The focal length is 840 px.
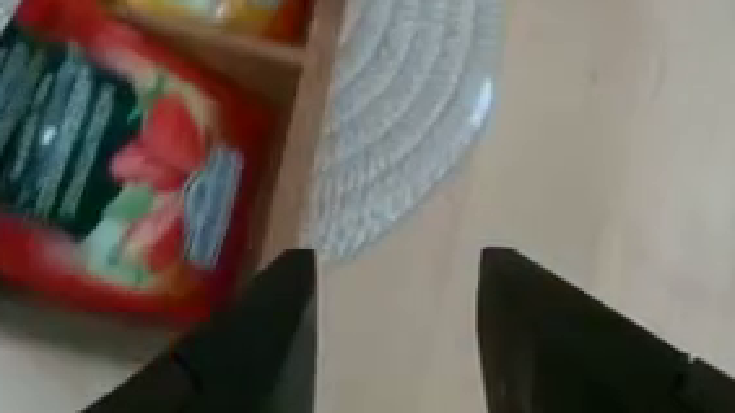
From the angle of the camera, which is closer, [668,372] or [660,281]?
[668,372]

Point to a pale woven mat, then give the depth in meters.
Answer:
[411, 32], 0.279 meters

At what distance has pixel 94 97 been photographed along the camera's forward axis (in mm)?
195

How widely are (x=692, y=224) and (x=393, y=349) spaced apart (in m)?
0.116

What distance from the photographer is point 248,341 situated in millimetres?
80

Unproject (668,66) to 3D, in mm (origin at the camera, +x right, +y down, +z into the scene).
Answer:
(108, -51, 310)

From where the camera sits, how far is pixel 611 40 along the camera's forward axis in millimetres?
306

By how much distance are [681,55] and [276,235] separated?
0.608ft

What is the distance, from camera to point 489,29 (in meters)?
0.287

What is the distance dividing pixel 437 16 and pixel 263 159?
89 mm

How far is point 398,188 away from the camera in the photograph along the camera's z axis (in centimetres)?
26.7

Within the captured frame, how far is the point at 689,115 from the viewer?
30.7 centimetres

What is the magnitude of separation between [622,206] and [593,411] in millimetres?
230

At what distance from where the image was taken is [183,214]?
0.702 ft

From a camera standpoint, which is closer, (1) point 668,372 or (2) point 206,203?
(1) point 668,372

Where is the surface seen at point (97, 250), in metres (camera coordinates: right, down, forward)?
(-0.064, 0.010, 0.196)

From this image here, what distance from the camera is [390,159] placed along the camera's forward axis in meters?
0.267

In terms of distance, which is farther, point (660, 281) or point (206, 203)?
point (660, 281)
